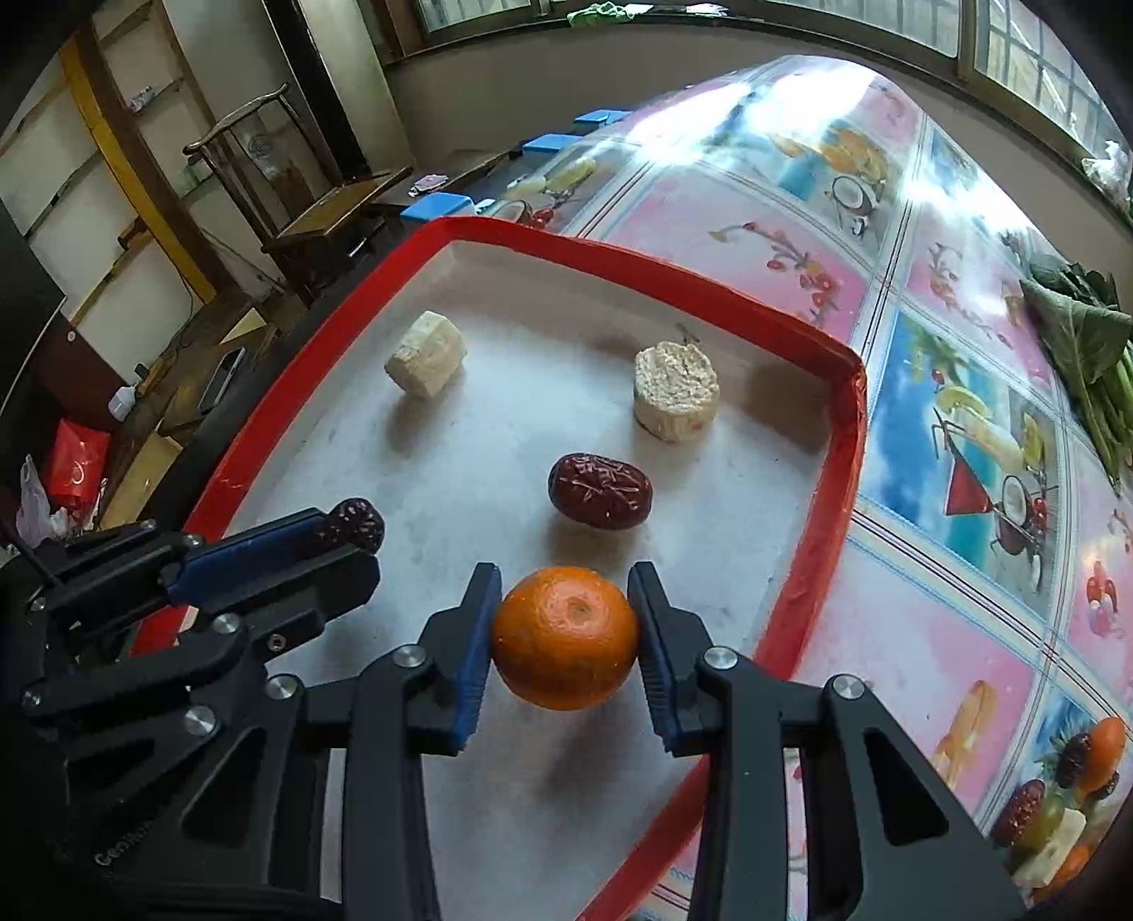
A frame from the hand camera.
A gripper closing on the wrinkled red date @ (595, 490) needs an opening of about 2.1 centimeters.
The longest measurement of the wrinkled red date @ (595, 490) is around 3.1 centimeters.
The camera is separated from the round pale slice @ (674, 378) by 13.6 centimeters.
